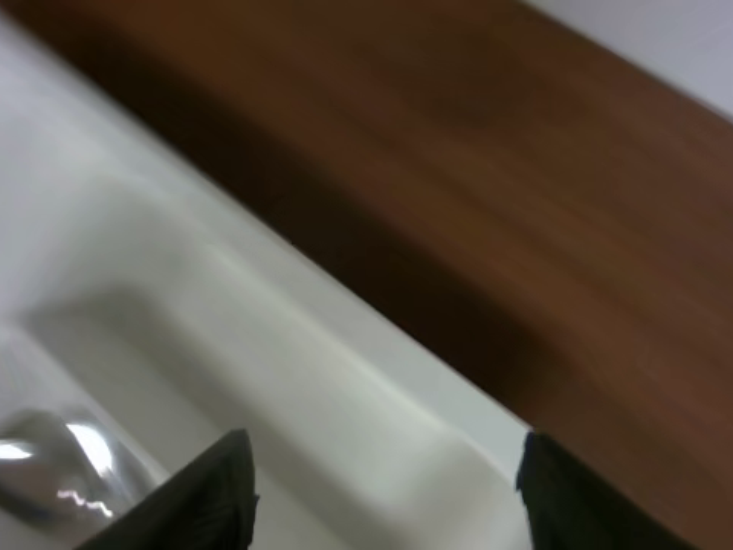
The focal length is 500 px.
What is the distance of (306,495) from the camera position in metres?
0.256

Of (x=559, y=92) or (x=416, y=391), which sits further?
(x=559, y=92)

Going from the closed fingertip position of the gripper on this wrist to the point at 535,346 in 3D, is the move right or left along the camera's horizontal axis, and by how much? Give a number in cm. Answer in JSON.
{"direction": "right", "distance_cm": 8.1}

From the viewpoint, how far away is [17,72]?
28.7 cm

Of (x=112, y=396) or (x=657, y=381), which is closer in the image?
(x=657, y=381)

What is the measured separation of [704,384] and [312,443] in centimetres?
19.4

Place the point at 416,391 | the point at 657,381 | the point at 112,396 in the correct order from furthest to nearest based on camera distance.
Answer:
the point at 112,396, the point at 657,381, the point at 416,391

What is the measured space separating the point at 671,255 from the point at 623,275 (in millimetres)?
25

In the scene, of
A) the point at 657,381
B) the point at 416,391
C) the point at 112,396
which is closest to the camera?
the point at 416,391

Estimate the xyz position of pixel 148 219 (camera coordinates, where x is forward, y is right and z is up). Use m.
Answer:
(0.282, -0.122, 0.031)

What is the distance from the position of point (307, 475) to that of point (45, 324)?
0.159 meters

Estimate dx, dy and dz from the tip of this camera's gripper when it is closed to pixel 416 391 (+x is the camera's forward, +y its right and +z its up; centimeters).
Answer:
(11.3, 1.8, -1.5)

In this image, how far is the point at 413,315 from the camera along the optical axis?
26.1 centimetres

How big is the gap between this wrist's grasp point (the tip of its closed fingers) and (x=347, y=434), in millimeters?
170

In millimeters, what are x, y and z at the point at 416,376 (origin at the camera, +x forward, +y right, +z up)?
(208, 21, -43)

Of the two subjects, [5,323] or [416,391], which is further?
[5,323]

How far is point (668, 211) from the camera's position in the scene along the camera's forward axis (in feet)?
0.797

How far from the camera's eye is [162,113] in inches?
12.51

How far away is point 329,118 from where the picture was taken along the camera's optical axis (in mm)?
292

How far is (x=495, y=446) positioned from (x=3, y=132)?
1.020 ft

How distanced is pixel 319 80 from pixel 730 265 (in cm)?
24.2

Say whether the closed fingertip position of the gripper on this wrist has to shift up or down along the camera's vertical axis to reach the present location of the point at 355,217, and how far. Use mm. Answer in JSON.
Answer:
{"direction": "up", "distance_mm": 67}

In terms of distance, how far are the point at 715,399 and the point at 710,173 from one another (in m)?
0.112

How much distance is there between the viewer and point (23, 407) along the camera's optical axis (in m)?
0.291

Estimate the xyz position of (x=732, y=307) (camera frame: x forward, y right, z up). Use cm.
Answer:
(22.9, 17.5, -1.6)

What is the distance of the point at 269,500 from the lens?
0.845ft

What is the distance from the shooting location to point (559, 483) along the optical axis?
0.238 ft
